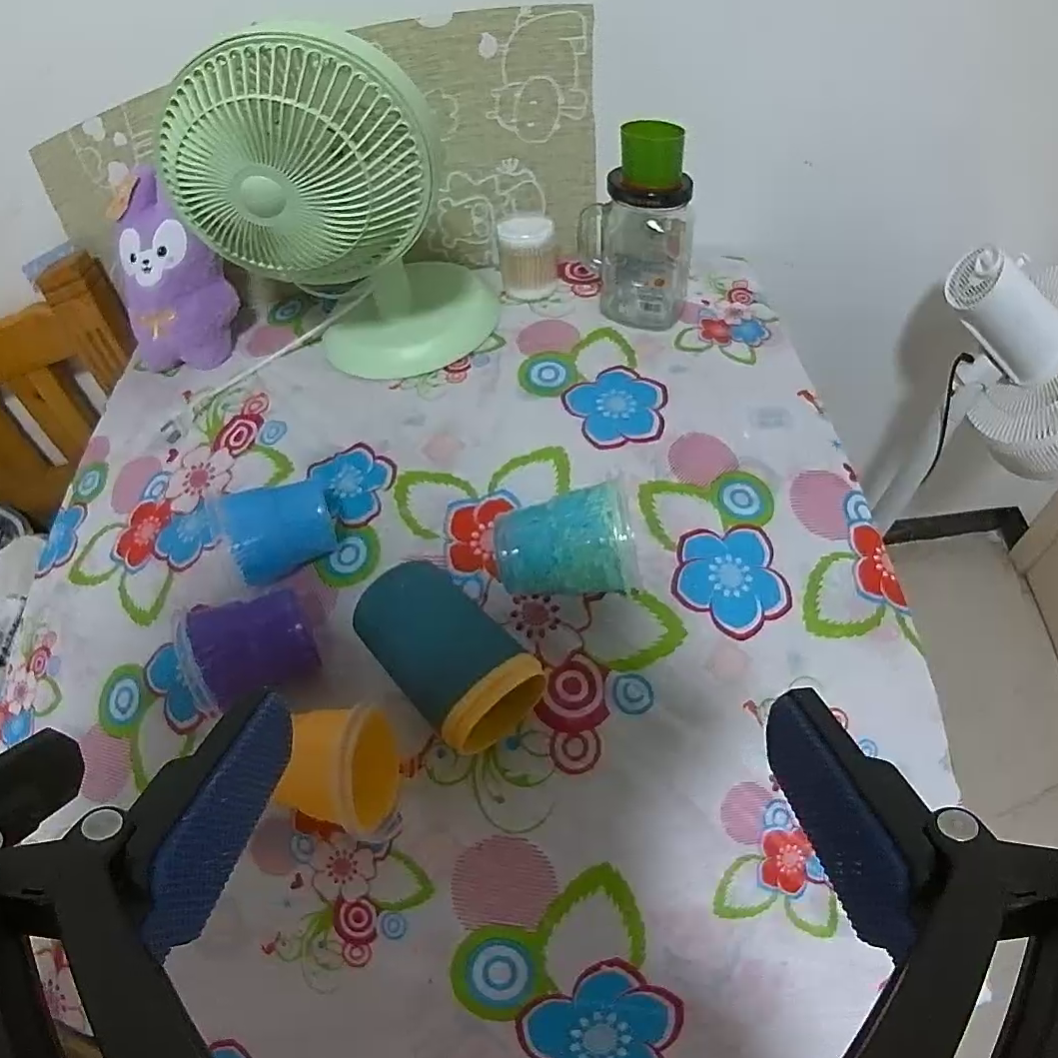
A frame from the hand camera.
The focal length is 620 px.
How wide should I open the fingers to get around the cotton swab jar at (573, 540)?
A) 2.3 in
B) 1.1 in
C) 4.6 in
A
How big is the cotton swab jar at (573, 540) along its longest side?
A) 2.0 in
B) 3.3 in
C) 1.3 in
B
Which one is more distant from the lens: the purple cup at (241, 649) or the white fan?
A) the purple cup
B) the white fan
B
